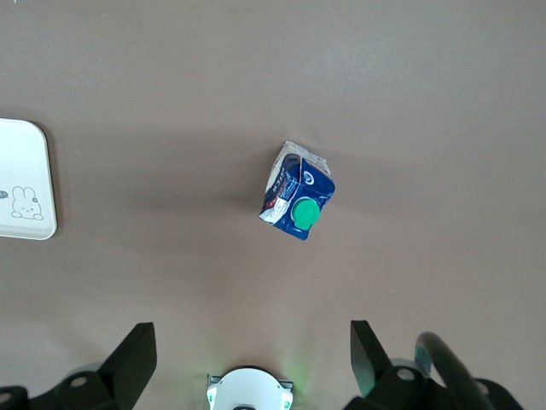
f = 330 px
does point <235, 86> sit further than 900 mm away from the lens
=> no
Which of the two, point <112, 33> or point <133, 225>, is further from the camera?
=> point <133, 225>
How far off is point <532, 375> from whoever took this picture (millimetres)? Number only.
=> 685
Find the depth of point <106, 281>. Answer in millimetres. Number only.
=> 657
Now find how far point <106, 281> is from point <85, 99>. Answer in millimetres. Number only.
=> 348
